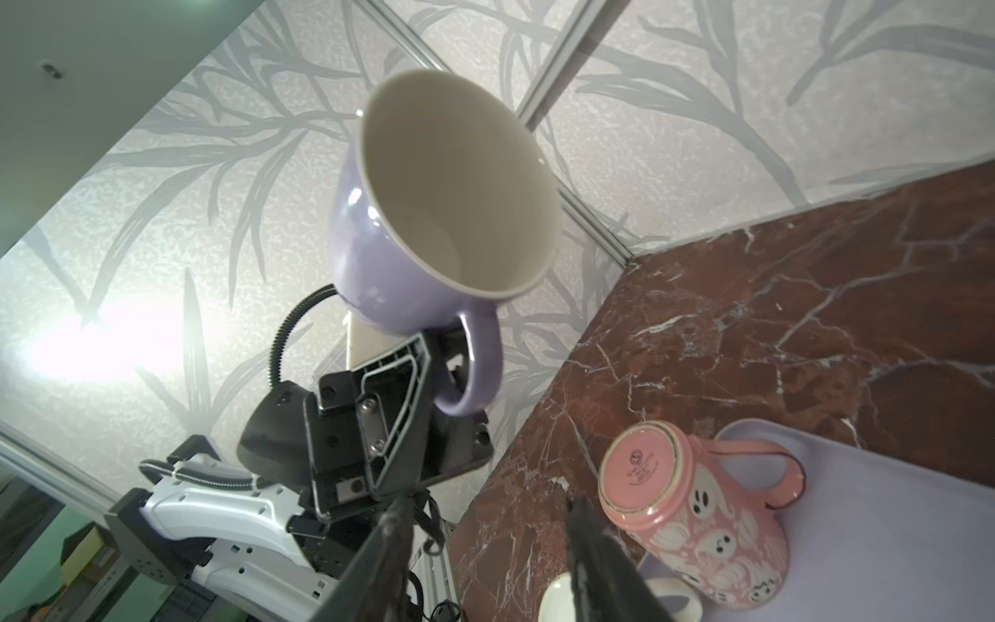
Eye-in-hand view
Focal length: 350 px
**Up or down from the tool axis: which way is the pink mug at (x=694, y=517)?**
down

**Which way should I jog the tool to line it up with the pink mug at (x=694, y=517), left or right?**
right

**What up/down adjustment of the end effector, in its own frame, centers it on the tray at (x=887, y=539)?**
13.9 centimetres down

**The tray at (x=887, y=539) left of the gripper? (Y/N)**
N

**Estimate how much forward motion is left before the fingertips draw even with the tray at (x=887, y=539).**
7.8 centimetres

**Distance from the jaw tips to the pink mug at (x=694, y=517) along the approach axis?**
9.2 centimetres

